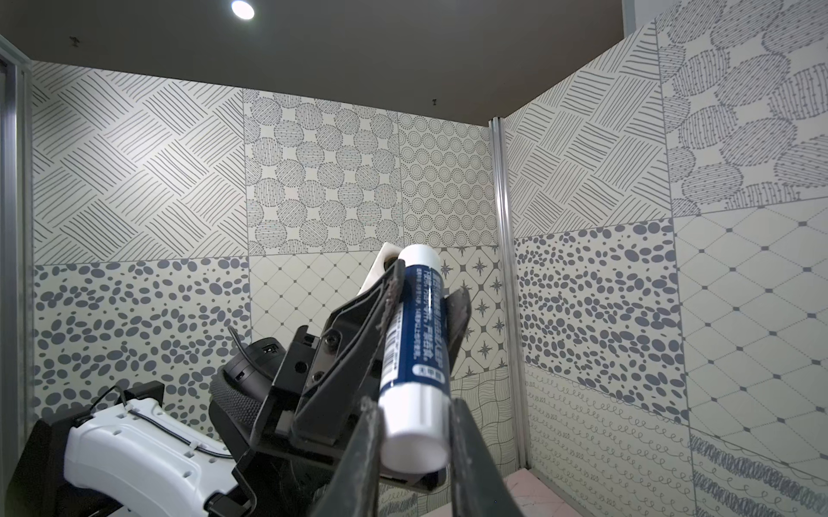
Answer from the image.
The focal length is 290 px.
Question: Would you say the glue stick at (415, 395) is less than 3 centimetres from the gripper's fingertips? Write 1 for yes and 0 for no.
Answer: 1

